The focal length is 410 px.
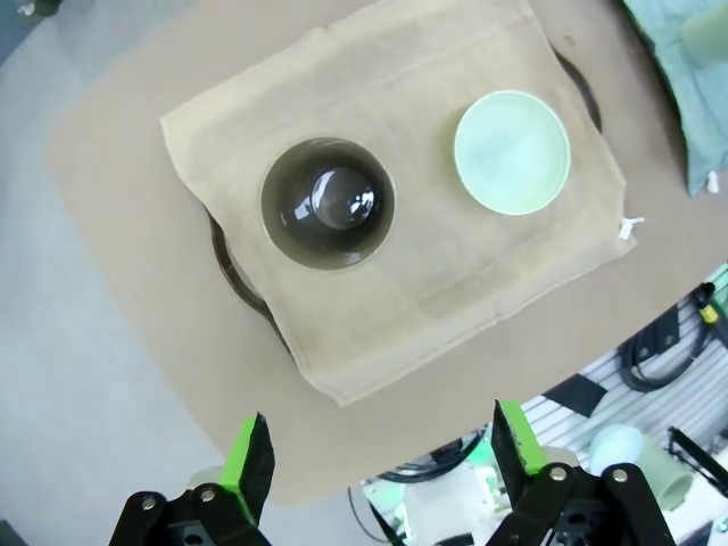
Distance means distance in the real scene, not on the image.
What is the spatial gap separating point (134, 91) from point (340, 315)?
34.2 cm

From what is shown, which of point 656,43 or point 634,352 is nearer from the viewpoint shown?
point 656,43

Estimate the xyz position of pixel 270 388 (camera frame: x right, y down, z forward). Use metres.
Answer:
(-0.107, 0.124, 0.454)

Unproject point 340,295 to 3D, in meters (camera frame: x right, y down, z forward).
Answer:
(-0.023, 0.015, 0.421)

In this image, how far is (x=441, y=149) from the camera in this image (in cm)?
39.2

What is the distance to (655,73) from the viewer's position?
37.3 cm

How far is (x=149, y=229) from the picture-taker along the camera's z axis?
413 millimetres

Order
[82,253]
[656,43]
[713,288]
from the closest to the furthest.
[656,43] < [713,288] < [82,253]

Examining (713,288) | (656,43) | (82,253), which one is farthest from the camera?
(82,253)

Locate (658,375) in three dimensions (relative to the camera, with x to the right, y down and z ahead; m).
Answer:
(0.548, 0.178, 0.617)

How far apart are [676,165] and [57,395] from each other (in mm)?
2059

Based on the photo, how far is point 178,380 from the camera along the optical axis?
452 millimetres

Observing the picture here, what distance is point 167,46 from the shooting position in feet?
1.21

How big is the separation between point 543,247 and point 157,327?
0.44m

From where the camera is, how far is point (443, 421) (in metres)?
0.47

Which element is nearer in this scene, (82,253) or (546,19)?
(546,19)

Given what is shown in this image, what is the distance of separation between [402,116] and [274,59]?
145 mm

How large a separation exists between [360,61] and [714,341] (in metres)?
0.82

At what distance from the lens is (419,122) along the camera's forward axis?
38.7cm

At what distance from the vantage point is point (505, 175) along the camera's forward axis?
1.172 feet

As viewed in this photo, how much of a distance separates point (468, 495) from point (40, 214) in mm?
1639

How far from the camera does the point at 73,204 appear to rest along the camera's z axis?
0.41m
